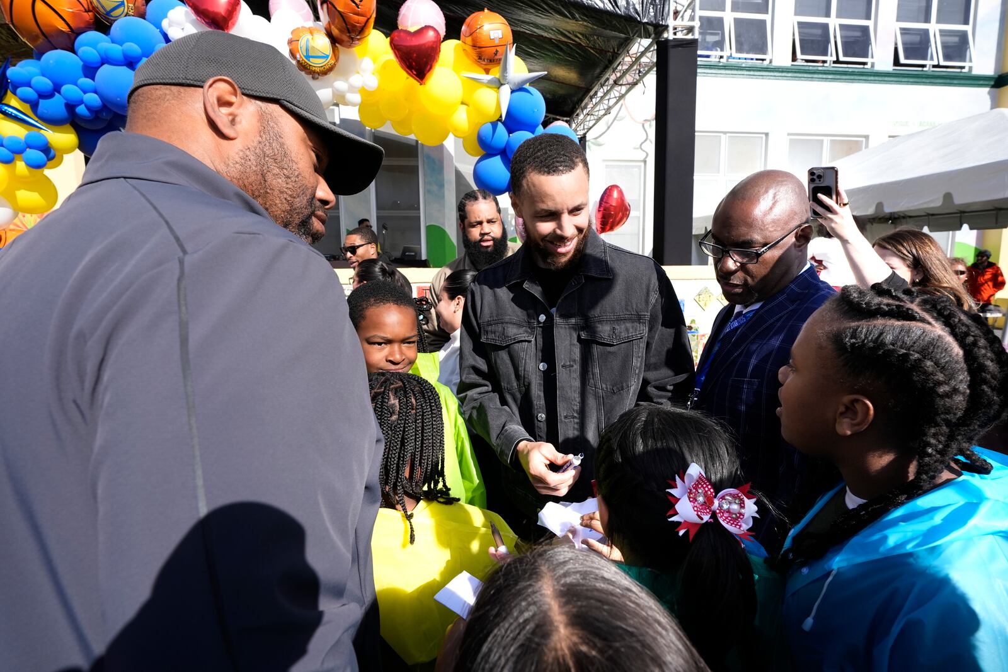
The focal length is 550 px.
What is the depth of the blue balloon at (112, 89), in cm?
383.8
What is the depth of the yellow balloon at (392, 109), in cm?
496.5
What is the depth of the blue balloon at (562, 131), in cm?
537.5
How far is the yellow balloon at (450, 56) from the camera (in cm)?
487.5
